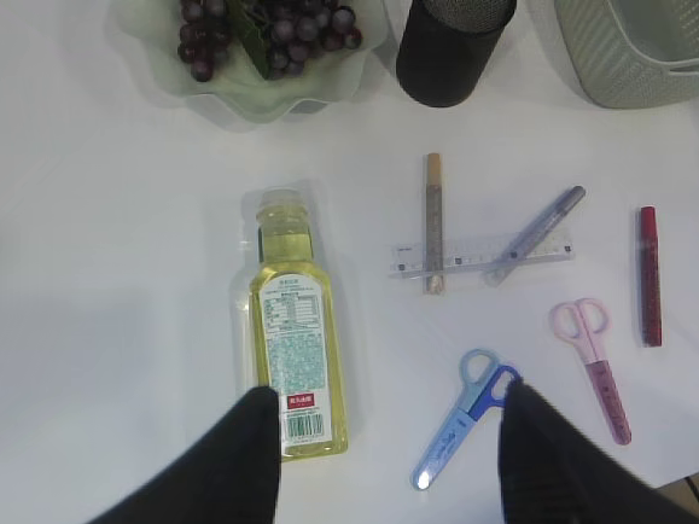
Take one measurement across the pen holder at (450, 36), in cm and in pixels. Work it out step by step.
True size: about 7.6 cm
Edges: (403, 34), (488, 57)
Size in pixels = sqrt((488 - 403)^2 + (57 - 34)^2) = 88 px
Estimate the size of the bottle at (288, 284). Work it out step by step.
True size: about 19.9 cm
Edges: (278, 191), (309, 456)
Size in pixels = sqrt((309 - 278)^2 + (456 - 191)^2) = 267 px
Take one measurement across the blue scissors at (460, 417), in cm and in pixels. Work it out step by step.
True size: about 12.2 cm
Edges: (416, 488), (497, 358)
Size in pixels = sqrt((497 - 416)^2 + (488 - 358)^2) = 153 px
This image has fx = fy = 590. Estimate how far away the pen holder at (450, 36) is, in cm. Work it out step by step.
Depth = focal length * true size / size in pixels = 590 * 7.6 / 88 = 51.0 cm
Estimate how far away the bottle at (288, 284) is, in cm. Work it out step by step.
Depth = focal length * true size / size in pixels = 590 * 19.9 / 267 = 44.0 cm
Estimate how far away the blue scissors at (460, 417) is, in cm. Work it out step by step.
Depth = focal length * true size / size in pixels = 590 * 12.2 / 153 = 47.0 cm
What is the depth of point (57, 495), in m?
0.418
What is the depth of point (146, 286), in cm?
46.8
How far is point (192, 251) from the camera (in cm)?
48.2
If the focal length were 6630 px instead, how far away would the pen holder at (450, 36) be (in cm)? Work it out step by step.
Depth = focal length * true size / size in pixels = 6630 * 7.6 / 88 = 572.6 cm
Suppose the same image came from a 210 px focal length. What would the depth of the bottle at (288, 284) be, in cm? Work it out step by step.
Depth = focal length * true size / size in pixels = 210 * 19.9 / 267 = 15.7 cm
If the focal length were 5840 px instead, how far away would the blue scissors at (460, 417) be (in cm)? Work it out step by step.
Depth = focal length * true size / size in pixels = 5840 * 12.2 / 153 = 465.7 cm
